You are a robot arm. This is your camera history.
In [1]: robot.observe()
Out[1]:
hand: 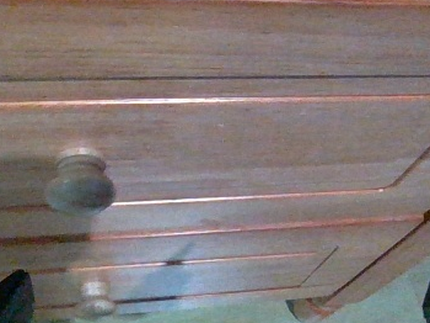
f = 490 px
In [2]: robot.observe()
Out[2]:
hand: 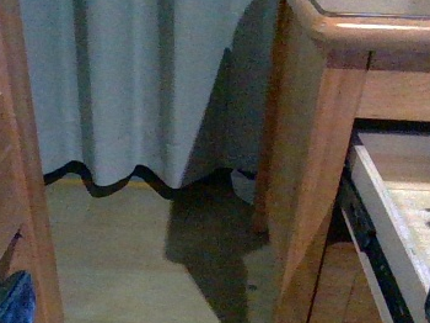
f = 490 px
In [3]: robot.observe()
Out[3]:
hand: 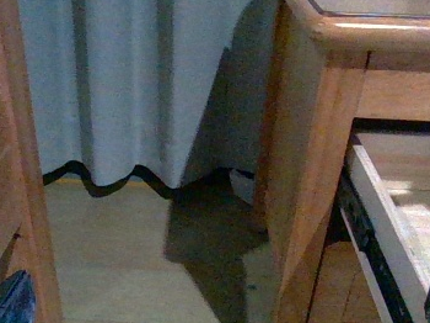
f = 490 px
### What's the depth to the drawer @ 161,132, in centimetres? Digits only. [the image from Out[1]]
15.7

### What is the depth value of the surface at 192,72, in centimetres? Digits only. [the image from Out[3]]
90.0

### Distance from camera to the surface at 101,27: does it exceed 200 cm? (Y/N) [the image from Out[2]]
N.

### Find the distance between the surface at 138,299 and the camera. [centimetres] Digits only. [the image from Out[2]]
77.4

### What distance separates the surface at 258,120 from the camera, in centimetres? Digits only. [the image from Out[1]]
16.1

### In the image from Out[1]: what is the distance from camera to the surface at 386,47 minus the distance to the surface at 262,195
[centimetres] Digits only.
-6.7

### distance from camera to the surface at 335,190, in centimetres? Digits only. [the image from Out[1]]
21.4

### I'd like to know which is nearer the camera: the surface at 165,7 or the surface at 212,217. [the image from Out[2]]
surface at 165,7

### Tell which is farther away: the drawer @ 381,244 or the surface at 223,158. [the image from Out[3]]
surface at 223,158

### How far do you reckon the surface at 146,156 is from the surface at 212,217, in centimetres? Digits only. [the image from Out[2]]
19.4

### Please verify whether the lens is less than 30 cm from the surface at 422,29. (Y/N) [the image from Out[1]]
Y.

